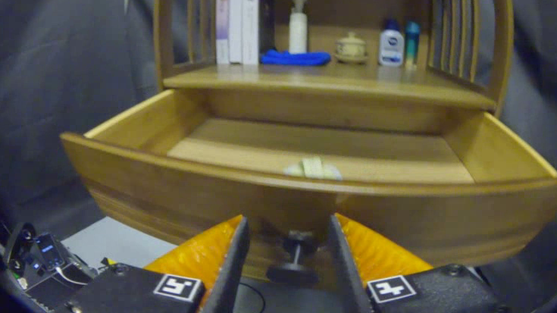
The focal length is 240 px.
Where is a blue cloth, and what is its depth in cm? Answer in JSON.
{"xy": [303, 59], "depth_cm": 51.7}
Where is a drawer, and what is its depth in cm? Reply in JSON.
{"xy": [397, 146], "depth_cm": 40.2}
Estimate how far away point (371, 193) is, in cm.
12.2
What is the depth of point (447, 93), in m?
0.311
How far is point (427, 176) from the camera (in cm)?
31.5
